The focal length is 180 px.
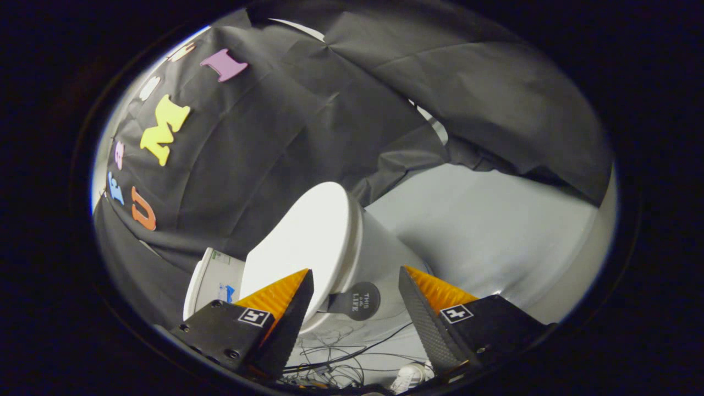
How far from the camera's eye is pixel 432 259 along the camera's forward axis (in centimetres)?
52.9

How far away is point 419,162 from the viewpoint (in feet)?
2.987

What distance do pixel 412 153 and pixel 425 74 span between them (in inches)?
22.64

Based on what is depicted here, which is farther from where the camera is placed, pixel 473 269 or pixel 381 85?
pixel 381 85

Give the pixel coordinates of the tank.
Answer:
[211,280]

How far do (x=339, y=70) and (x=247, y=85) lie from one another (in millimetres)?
457

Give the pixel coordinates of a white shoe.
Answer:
[410,377]

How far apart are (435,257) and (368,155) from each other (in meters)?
0.698

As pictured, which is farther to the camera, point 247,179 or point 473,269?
point 247,179

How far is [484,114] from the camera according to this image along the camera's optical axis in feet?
1.097

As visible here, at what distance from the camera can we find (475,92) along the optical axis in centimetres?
28.7

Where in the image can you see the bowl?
(385, 258)

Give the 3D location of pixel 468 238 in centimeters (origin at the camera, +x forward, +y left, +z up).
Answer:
(47.8, -36.1, -14.3)

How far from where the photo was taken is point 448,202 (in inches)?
25.97

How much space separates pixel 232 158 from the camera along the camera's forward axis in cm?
71.6

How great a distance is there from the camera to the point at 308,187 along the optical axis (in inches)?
38.95

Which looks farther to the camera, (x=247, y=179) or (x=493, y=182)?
(x=247, y=179)

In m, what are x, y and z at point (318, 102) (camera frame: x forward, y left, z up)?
(0.724, 0.187, 0.550)

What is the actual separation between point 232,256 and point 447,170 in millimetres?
1525

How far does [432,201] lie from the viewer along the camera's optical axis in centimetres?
73.2
